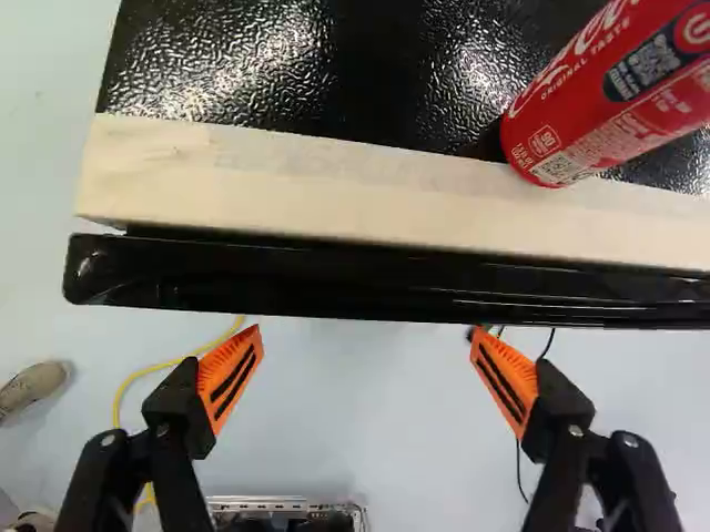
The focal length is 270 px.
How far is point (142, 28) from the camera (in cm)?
13.2
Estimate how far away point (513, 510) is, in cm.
98.0
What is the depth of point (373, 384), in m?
0.924
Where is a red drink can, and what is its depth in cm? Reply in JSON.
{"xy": [625, 89], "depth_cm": 9.9}
